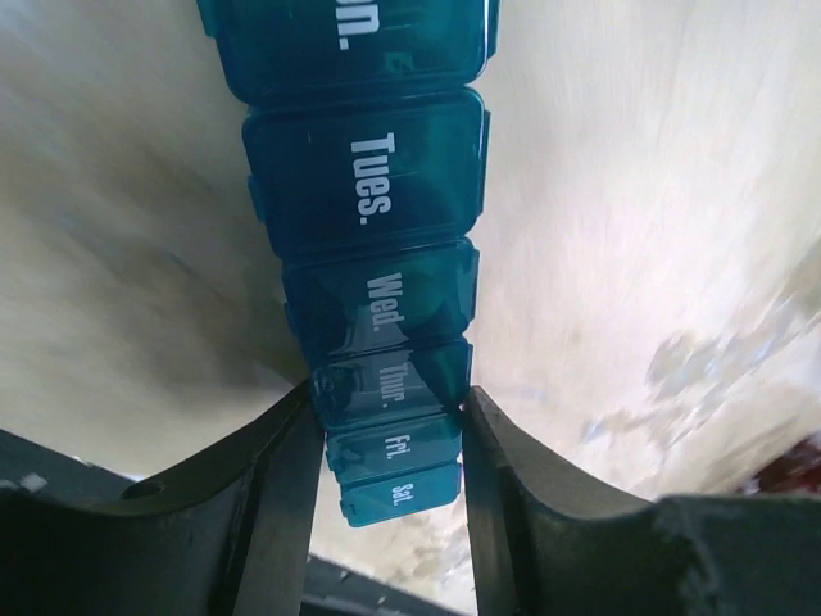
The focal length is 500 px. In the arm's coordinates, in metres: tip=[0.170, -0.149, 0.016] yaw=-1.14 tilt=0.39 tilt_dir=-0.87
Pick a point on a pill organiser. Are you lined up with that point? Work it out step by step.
Pill organiser: at (286, 50)
Where the gripper would land: (391, 394)
Error right in the picture ≈ -0.016 m
Error up in the picture ≈ 0.097 m
Picture right, in the arm's axes = (cos(yaw), sin(yaw)) = (cos(-1.14), sin(-1.14)) = (0.418, -0.909)
Picture up, in the arm's axes = (-sin(yaw), cos(yaw)) = (0.909, 0.418)
Move = error right × picture right + error up × picture up = -0.016 × (0.418, -0.909) + 0.097 × (0.909, 0.418) = (0.081, 0.055) m
Target = tip + move = (0.170, -0.149) + (0.081, 0.055) = (0.251, -0.094) m
Length of the move = √(0.081² + 0.055²) = 0.098 m
Lined up (within 0.02 m)? 0.098 ≥ 0.02, so no
